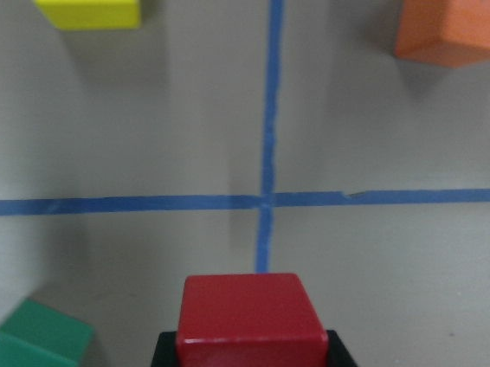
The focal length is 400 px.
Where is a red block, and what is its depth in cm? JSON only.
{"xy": [252, 344], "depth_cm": 12.8}
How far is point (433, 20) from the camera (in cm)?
23.0
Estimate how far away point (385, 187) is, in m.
0.282
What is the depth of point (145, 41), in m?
0.247
